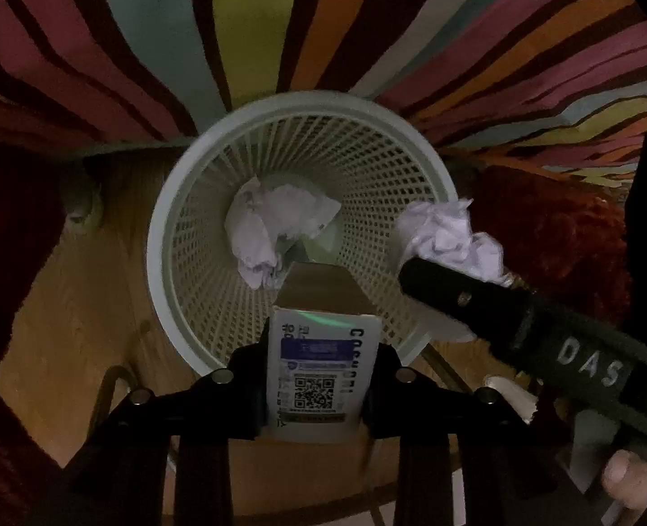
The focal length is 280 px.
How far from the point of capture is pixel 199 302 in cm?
21.3

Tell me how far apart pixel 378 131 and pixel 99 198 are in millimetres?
376

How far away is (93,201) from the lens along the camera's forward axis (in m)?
0.280

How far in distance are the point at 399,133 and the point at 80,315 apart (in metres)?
0.510

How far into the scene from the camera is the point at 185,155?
140 millimetres

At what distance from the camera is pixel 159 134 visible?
0.193 metres

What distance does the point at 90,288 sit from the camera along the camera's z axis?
32.1 centimetres

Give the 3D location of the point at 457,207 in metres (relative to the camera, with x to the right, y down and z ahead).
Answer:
(0.065, -0.027, 0.121)

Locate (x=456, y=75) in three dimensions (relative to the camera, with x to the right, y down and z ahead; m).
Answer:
(0.076, -0.105, 0.116)

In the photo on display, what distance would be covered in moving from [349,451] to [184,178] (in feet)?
2.184

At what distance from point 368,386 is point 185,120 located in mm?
211

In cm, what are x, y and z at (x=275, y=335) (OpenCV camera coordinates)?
(-1.3, 1.9, 7.2)

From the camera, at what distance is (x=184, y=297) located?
185mm

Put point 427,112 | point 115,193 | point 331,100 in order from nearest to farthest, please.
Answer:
point 331,100, point 427,112, point 115,193

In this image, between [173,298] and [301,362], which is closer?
[301,362]

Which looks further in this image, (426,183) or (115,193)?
(115,193)

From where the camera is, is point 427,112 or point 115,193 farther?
point 115,193

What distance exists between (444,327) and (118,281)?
1.399 ft

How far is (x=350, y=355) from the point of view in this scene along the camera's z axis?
0.075 metres

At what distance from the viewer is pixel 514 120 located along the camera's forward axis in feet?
0.544

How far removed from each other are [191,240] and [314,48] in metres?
0.169

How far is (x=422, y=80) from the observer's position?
0.129m

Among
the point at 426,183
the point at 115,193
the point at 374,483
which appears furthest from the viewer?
the point at 374,483
